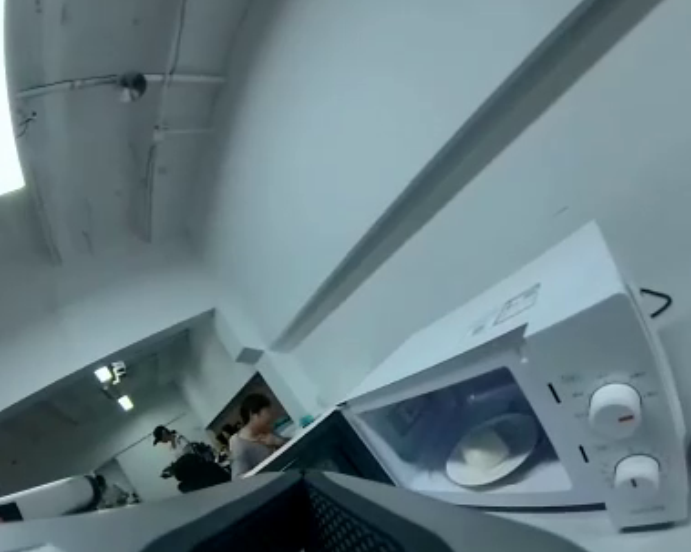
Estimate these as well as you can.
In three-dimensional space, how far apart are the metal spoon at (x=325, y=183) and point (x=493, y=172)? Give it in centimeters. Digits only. No metal spoon in this image
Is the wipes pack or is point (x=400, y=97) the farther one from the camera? Not in this picture
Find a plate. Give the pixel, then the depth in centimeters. (x=485, y=456), 31.6cm
